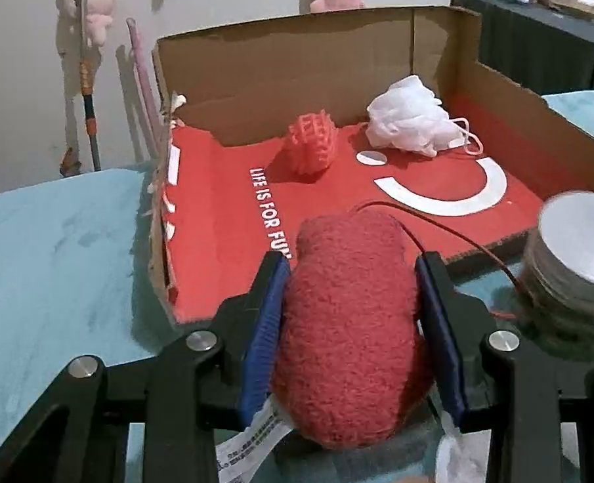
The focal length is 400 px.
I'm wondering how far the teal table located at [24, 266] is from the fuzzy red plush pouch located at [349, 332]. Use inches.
14.2 in.
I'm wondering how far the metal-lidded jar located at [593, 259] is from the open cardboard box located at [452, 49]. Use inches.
15.5 in.
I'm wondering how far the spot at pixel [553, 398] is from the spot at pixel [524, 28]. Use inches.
44.3 in.
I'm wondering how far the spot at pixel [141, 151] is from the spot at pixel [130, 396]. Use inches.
53.6 in.
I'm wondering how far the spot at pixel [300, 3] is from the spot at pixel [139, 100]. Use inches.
23.6 in.
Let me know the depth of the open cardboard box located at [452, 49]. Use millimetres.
424 mm.
